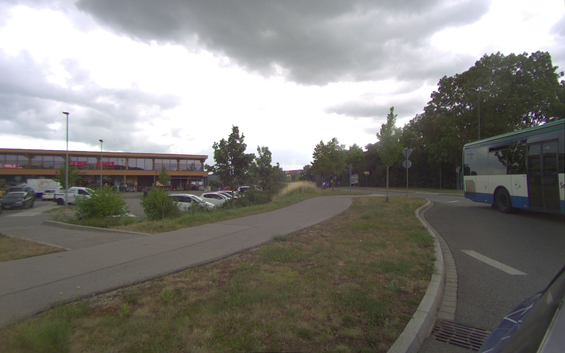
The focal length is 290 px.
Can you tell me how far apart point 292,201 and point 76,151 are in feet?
195

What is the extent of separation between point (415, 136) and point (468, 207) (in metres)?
45.4

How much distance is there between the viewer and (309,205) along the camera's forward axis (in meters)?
14.6

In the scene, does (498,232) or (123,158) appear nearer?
(498,232)

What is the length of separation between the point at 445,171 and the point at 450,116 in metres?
7.97

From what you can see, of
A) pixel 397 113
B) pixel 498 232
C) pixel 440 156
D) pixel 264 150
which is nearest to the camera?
pixel 498 232

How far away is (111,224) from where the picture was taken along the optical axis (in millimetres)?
9044

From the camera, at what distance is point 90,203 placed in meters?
12.4

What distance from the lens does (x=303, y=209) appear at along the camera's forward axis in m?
12.7

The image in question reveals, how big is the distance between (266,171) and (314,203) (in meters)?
18.6

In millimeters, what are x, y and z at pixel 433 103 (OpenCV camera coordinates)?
(22665, -9844, 42851)

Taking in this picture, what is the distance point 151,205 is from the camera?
12015 mm

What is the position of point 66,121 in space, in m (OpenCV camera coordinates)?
(-18.95, -4.49, 26.15)

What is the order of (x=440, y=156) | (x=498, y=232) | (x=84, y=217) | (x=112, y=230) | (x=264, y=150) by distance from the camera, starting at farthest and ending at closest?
(x=440, y=156), (x=264, y=150), (x=84, y=217), (x=112, y=230), (x=498, y=232)

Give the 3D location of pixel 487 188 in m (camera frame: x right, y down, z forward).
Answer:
(8.91, 0.62, 12.46)

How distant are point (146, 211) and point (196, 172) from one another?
2163 inches

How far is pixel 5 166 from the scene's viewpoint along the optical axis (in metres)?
49.6

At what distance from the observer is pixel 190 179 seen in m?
70.6

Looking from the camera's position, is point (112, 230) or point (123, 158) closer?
point (112, 230)

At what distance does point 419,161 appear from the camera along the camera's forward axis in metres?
46.9

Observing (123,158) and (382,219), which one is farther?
(123,158)

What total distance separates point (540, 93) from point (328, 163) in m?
26.8

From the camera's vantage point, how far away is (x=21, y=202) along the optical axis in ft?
84.8
